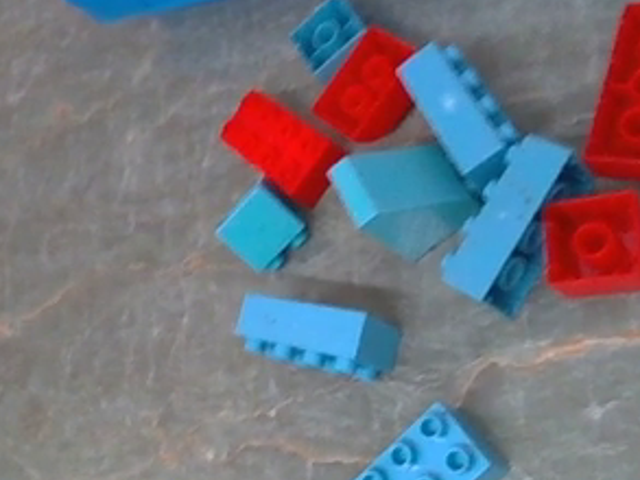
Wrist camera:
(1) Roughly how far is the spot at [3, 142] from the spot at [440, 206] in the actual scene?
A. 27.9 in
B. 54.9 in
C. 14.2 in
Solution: C
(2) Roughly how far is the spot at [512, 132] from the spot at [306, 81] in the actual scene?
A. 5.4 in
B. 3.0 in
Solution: A
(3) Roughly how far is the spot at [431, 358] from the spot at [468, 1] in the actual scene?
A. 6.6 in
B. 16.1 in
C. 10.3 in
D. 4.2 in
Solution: A
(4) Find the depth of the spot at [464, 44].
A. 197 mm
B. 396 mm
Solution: B
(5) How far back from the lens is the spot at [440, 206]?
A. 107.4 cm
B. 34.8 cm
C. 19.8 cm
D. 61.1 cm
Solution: B
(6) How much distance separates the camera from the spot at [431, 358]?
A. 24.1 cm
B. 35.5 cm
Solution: B
